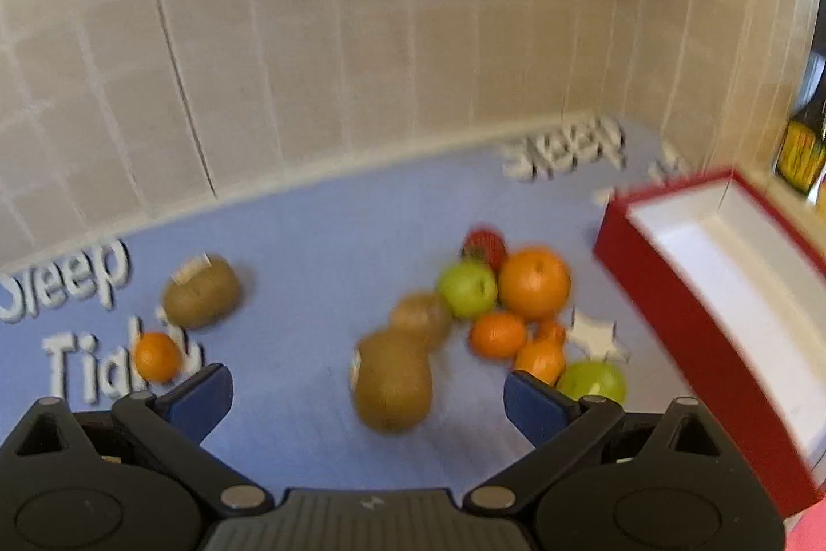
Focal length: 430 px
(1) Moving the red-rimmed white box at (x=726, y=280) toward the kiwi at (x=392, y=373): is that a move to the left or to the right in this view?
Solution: left
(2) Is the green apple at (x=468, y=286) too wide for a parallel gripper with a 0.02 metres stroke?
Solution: yes
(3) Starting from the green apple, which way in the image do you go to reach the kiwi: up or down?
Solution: down
